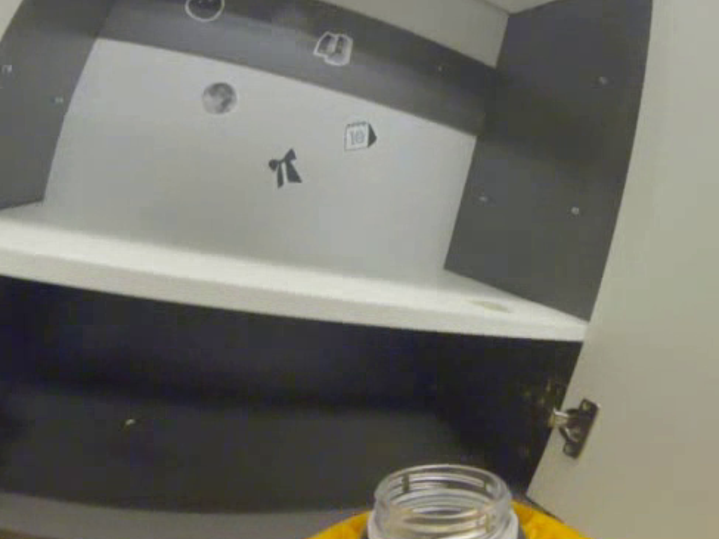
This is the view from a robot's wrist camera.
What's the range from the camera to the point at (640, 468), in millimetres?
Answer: 305 millimetres
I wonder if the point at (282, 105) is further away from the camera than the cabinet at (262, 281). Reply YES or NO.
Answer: YES
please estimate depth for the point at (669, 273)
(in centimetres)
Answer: 32.4 centimetres
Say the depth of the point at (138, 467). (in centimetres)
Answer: 35.3 centimetres
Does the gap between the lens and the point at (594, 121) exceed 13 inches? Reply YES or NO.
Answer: YES
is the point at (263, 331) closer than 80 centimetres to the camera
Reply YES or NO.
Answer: YES
